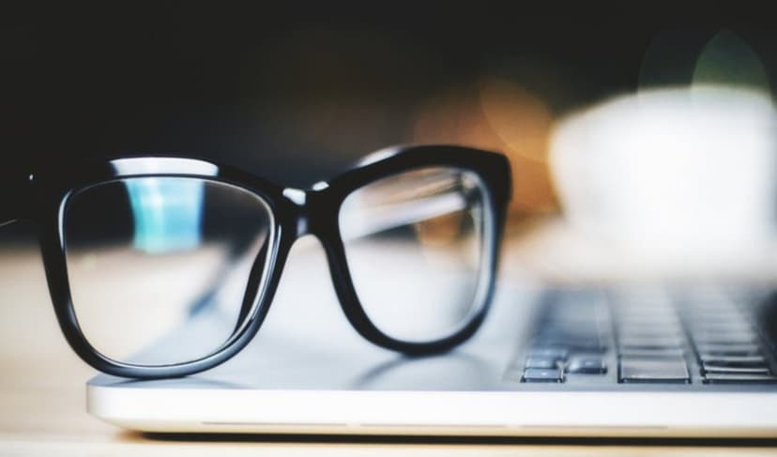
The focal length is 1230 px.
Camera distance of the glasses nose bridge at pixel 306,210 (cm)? about 32.3 centimeters
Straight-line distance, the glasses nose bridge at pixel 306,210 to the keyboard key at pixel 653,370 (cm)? about 9.8 centimeters
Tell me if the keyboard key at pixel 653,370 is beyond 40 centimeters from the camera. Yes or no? no
